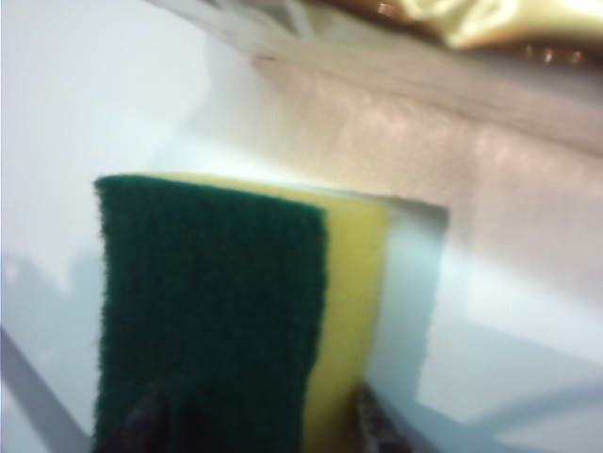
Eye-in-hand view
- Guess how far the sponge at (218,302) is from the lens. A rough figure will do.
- Roughly 9 cm.
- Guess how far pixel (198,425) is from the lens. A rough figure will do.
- Roughly 10 cm.
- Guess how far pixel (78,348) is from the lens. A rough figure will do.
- Roughly 17 cm.
